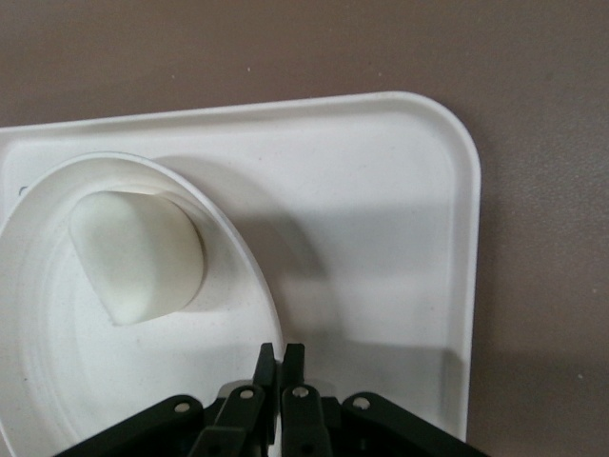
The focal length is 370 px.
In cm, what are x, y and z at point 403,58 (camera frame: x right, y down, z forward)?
(4.0, -7.0, 15.0)

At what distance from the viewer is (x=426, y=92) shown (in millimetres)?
148

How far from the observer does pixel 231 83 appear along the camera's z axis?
18.1 cm

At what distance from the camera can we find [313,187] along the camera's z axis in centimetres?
16.1

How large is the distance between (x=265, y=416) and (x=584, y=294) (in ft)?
0.388

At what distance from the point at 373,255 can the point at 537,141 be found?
0.074m

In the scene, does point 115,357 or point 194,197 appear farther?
point 115,357

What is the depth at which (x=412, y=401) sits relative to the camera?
0.486 feet

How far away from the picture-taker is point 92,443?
9.5 cm

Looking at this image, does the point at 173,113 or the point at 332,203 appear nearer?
the point at 332,203

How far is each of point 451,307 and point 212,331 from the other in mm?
113

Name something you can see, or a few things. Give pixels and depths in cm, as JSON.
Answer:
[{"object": "bun", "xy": [139, 252], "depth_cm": 15.0}, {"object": "tray", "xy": [380, 220], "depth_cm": 15.0}]

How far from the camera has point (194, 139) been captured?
189mm

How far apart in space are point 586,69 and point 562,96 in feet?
0.035

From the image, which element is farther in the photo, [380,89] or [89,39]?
[89,39]

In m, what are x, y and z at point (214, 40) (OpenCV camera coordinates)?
(-0.047, -0.097, 0.186)

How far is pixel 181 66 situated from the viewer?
19.4 cm

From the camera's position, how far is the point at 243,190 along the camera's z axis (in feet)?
0.575
